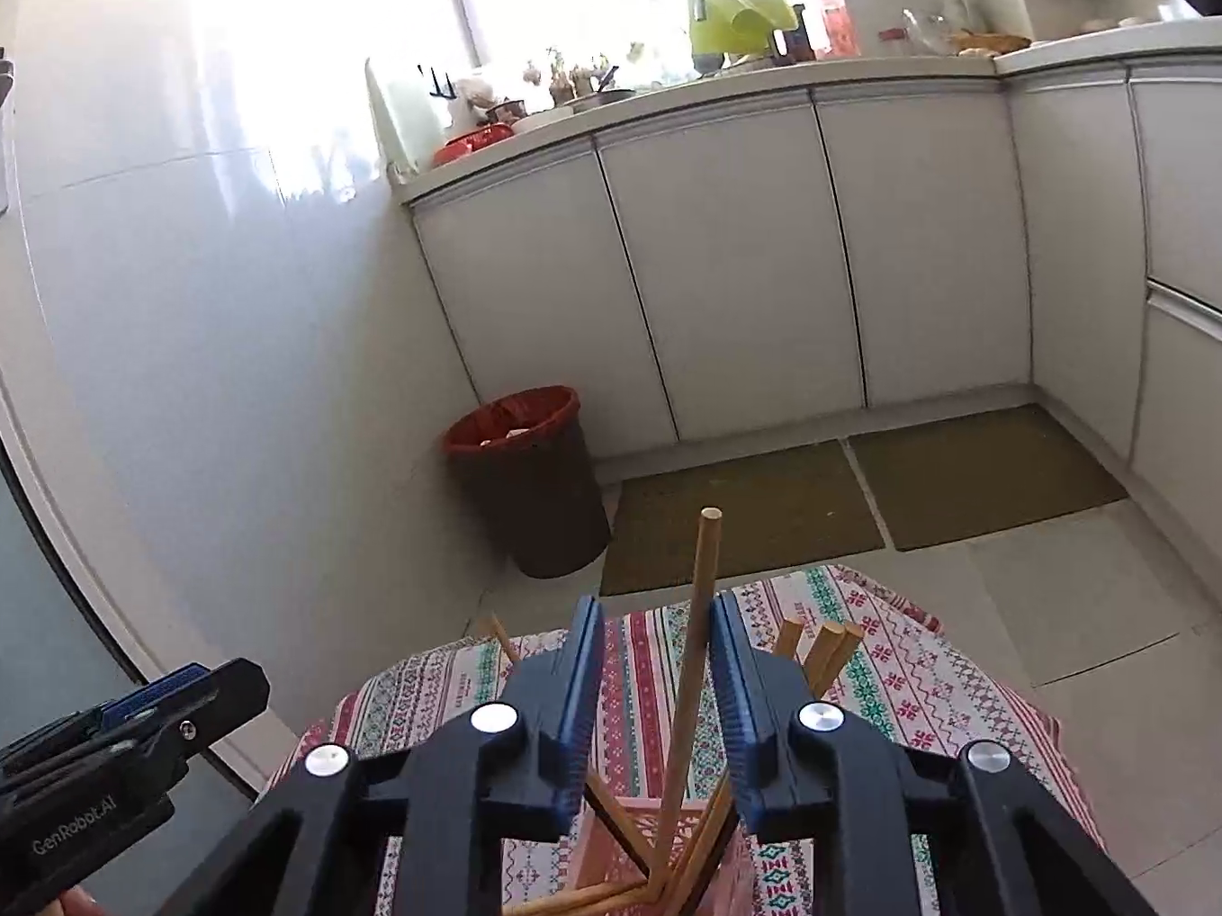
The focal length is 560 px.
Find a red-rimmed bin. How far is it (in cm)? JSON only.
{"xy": [517, 453], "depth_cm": 88.4}
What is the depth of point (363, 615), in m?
0.689
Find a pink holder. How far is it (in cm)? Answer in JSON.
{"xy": [597, 859], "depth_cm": 22.4}
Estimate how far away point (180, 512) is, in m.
0.411
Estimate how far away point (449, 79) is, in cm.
113.4
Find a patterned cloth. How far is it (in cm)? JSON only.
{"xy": [927, 709], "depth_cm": 33.6}
